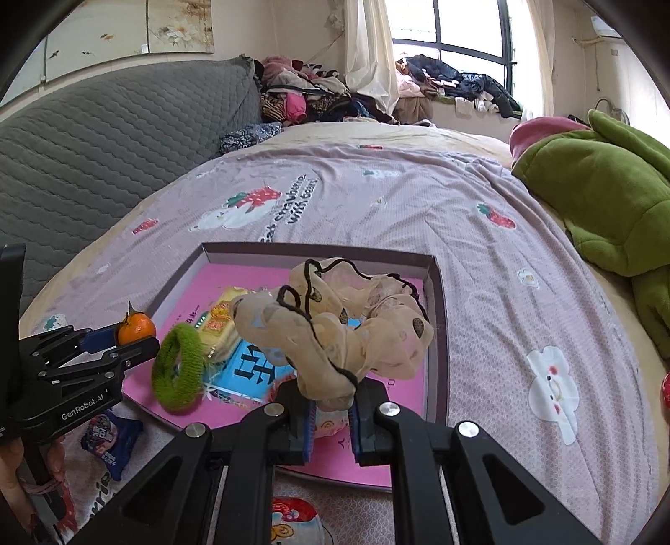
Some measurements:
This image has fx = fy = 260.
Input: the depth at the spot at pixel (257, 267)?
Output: ~31.0 centimeters
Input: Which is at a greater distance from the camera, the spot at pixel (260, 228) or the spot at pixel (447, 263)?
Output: the spot at pixel (260, 228)
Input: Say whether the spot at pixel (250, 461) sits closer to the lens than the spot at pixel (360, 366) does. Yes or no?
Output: yes
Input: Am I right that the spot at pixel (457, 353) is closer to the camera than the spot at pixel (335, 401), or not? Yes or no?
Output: no
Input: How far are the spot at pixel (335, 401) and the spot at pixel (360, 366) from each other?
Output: ~1.5 centimeters
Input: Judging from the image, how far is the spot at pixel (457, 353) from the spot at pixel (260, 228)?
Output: ~32.1 centimeters
